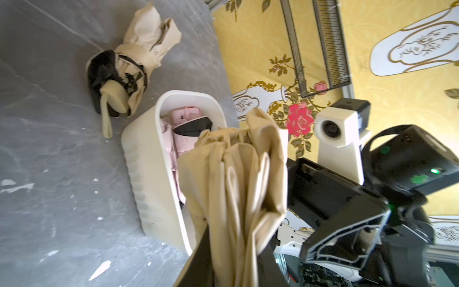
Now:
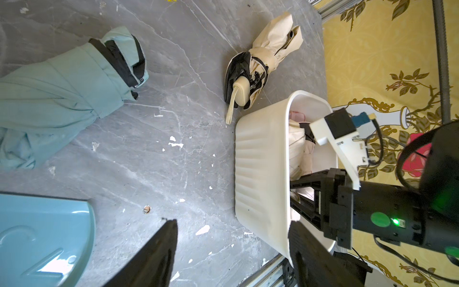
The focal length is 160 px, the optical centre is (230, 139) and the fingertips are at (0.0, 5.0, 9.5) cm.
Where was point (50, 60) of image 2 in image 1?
out of view
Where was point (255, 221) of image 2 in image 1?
[160, 232]
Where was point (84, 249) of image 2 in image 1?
out of view
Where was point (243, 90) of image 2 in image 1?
[114, 96]
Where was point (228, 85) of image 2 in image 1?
[93, 93]
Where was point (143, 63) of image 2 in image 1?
out of view
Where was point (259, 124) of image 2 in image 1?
[136, 133]
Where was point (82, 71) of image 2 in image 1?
out of view
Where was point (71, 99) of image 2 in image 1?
out of view
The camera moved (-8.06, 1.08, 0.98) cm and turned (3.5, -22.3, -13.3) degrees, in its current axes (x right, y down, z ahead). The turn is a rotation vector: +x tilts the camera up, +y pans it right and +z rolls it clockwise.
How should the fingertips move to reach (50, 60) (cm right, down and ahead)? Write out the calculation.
In image 1: out of view, so can't triangulate
Estimated depth ≈ 14.4 cm
Right of the camera ≈ -16.3 cm
Down from the camera ≈ -6.6 cm
Offset = (right, down, depth) − fingertips = (-16.3, -6.6, 14.4) − (0.0, 5.0, 9.5) = (-16.3, -11.6, 4.9) cm
Between the fingers? no
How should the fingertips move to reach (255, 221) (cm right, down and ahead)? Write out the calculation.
In image 1: (160, 232)
Lens distortion: small
Without the rotation = (160, 232) rotated by (-3.5, 22.3, 13.3) degrees = (206, 224)
Disparity in x = 206 − 255 = -49 px
Pixels from centre = 206 − 230 = -24 px
Depth = (focal length × move right − pixels from centre × move ahead) ÷ disparity = (160 × (-8.06) − (-24) × 0.98) ÷ (-49) = (-1289.6 − (-23.52)) ÷ (-49) = -1266.08 ÷ (-49) = 25.8 cm
Right of the camera ≈ 4.1 cm
Down from the camera ≈ 12.4 cm
Offset = (right, down, depth) − fingertips = (4.1, 12.4, 25.8) − (0.0, 5.0, 9.5) = (4.1, 7.4, 16.3) cm
Between the fingers? no
